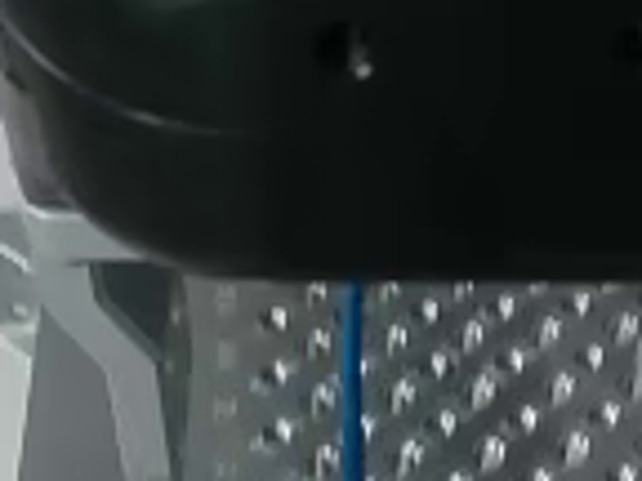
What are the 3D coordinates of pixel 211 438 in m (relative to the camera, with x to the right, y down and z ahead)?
(-0.026, 0.048, 0.324)

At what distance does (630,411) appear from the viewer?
1.073 feet

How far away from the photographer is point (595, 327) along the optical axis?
350 mm

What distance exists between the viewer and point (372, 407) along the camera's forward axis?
33.0 centimetres

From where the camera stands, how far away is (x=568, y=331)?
34.9cm

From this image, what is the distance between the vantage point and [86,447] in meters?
0.32

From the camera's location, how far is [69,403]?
335 millimetres

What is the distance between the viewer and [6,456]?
36.2 centimetres

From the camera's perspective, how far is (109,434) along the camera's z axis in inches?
12.84

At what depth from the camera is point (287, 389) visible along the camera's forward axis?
336 mm
